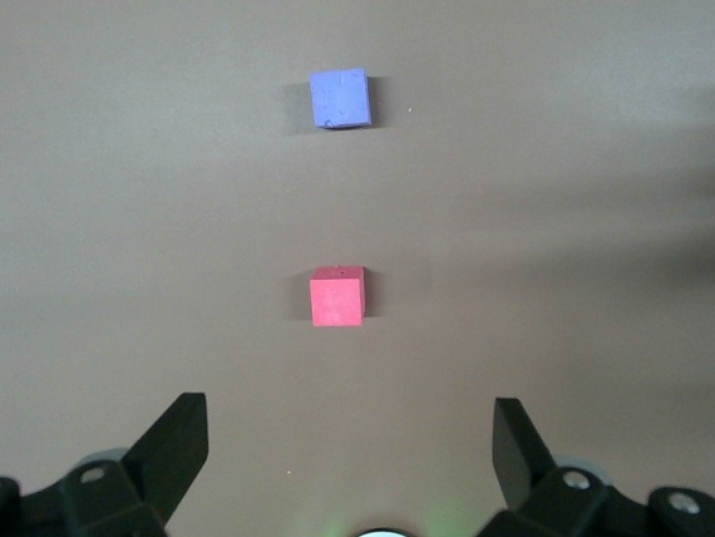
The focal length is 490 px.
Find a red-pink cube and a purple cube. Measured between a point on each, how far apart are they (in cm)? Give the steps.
Red-pink cube: pixel (336, 286), depth ≈ 58.6 cm
Purple cube: pixel (340, 92), depth ≈ 54.2 cm
Difference in the image plane ≈ 22.1 cm
Depth difference = 58.6 − 54.2 = 4.4 cm
Straight-line distance = √(difference in the image plane² + depth difference²) = √(22.1² + 4.4²) = 22.5 cm
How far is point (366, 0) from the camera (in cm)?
57.7
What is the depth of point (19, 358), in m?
0.683
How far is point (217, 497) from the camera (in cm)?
71.5
